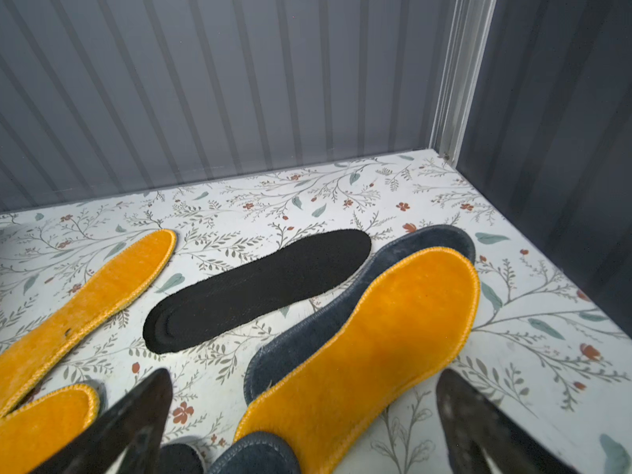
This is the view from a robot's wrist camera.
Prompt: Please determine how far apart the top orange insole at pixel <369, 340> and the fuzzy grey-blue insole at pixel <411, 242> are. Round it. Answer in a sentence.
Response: Going straight from the top orange insole at pixel <369, 340> to the fuzzy grey-blue insole at pixel <411, 242> covers 0.12 m.

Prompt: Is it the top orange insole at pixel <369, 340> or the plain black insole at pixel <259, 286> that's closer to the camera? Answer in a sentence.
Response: Looking at the top orange insole at pixel <369, 340> and the plain black insole at pixel <259, 286>, what sits nearer the lens is the top orange insole.

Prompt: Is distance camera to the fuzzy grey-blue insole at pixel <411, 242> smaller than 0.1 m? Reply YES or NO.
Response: NO

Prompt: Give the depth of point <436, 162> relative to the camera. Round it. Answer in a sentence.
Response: From where the picture was taken, point <436, 162> is about 0.42 m away.

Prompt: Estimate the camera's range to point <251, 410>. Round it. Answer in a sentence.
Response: The estimated depth of point <251, 410> from the camera is 0.18 m.

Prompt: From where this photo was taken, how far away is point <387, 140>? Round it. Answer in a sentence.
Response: The camera sees point <387, 140> at a depth of 0.48 m.

